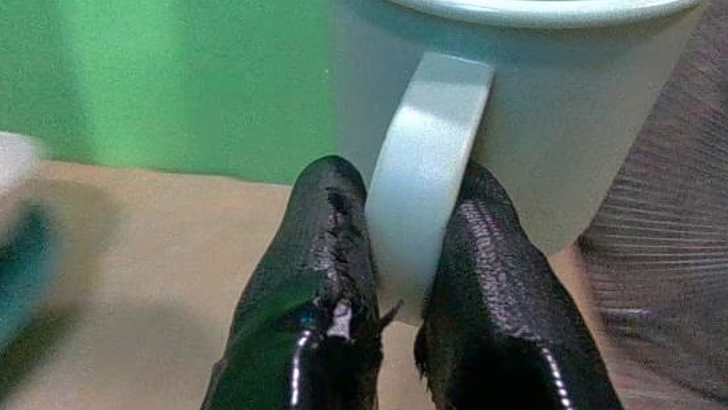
The span of the mug handle along its longest direction is 1.4 inches.
The physical width of the mug handle comes out to 0.5 inches.
The camera sees the mug handle at a depth of 2.9 inches.
